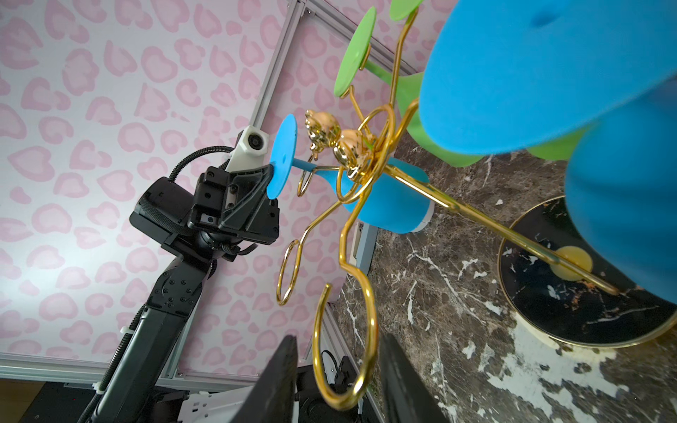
depth of the point at [266, 43]

The distance between the lens and the point at [266, 43] is 61.1 cm.

camera to the point at [302, 59] distance pls

The point at [302, 59] is at a depth of 64.5 cm.

What depth does the camera see the point at [184, 93] at?

The point at [184, 93] has a depth from the camera of 58.0 cm.

Farther one, the point at [281, 101] or the point at [584, 174]?

Looking at the point at [281, 101] and the point at [584, 174], the one further back is the point at [281, 101].

How far is the point at [281, 101] from the point at [220, 289]?

A straight line from the point at [281, 101] to the point at [220, 289] would be 53.4 cm long.

how far away is the point at [343, 329] from the camera in this shot

The point at [343, 329] appears at a camera distance of 65.4 cm.

What's the depth of the point at [220, 289] in this frame?

The distance from the camera to the point at [220, 289] is 69.7 cm.

